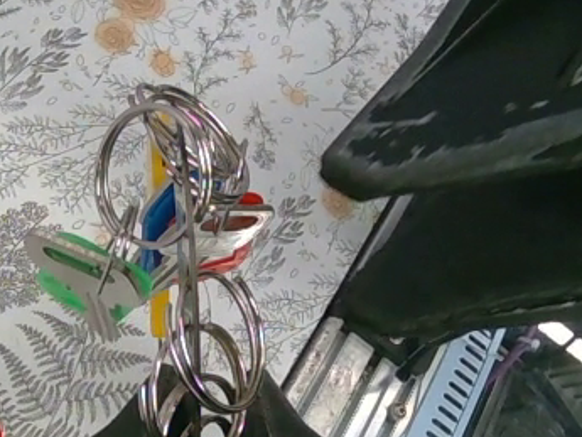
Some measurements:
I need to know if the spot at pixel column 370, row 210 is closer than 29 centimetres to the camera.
no
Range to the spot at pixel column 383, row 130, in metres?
It's 0.103 metres away.
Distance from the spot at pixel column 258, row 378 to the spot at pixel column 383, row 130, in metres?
It comes to 0.054 metres.
